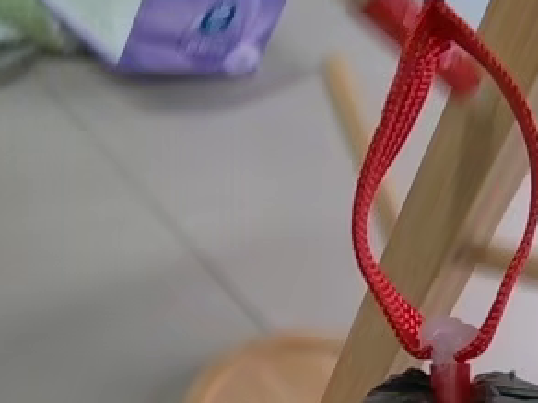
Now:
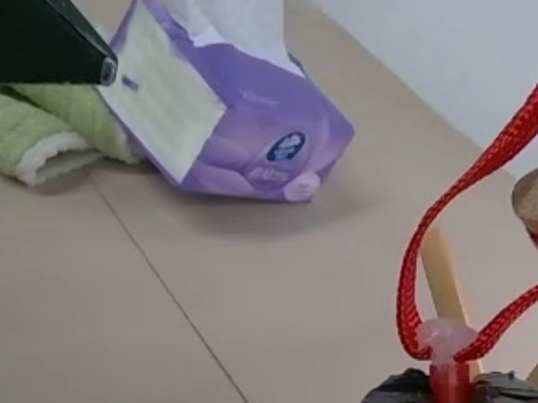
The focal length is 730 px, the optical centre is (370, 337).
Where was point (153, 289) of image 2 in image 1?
[106, 170]
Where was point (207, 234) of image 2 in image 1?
[154, 114]
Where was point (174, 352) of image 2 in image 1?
[132, 225]
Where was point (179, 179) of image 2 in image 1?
[116, 60]
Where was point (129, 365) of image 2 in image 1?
[90, 239]
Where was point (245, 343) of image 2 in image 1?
[200, 211]
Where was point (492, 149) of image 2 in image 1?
moved
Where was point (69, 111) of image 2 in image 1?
out of view
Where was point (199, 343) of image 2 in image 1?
[156, 215]
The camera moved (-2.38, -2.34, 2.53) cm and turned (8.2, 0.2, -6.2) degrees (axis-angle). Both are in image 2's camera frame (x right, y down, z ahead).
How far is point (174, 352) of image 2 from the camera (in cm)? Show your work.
Match in image 1: (132, 225)
Lens distortion: small
With the camera's turn undone = (132, 225) rotated by (-8.2, -0.2, 6.2) degrees = (140, 305)
Disparity in y = 305 − 352 = -47 px
Pixels from centre = 305 − 337 = -32 px
Depth = (focal length × move down − pixels from centre × move ahead) / disparity = (730 × (-2.34) − (-32) × 2.53) / (-47) = (-1708.2 − (-80.96)) / (-47) = -1627.24 / (-47) = 34.6 cm
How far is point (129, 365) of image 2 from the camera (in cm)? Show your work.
Match in image 1: (90, 239)
Lens distortion: small
With the camera's turn undone = (90, 239) rotated by (-8.2, -0.2, 6.2) degrees = (97, 314)
Disparity in y = 314 − 365 = -51 px
Pixels from centre = 314 − 337 = -23 px
Depth = (focal length × move down − pixels from centre × move ahead) / disparity = (730 × (-2.34) − (-23) × 2.53) / (-51) = (-1708.2 − (-58.19)) / (-51) = -1650.01 / (-51) = 32.4 cm
